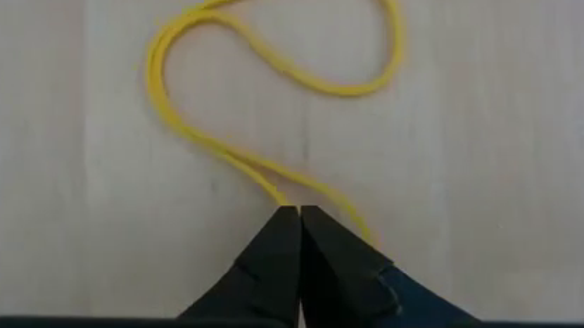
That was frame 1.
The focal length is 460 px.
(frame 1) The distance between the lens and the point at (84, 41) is 0.117m.
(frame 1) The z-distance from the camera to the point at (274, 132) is 0.119m.
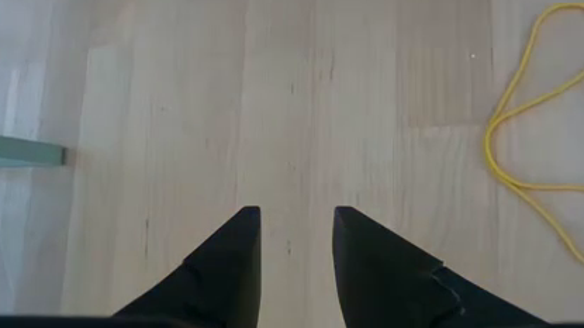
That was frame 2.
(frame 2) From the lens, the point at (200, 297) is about 0.063m away.
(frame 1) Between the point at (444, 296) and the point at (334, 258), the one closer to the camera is the point at (334, 258).
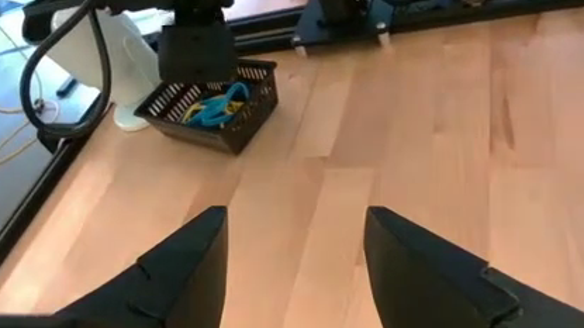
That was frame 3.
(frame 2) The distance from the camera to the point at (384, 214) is 0.242m.
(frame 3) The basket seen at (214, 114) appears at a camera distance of 0.512m.
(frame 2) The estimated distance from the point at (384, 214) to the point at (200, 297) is 0.189m.
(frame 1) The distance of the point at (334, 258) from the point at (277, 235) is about 0.013m.
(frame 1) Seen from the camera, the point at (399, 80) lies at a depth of 0.122m.
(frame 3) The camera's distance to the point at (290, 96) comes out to 0.543m.
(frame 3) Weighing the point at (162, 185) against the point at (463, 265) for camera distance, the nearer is the point at (463, 265).
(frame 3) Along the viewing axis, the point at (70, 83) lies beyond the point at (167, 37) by 2.449m.
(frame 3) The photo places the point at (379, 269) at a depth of 0.097m.
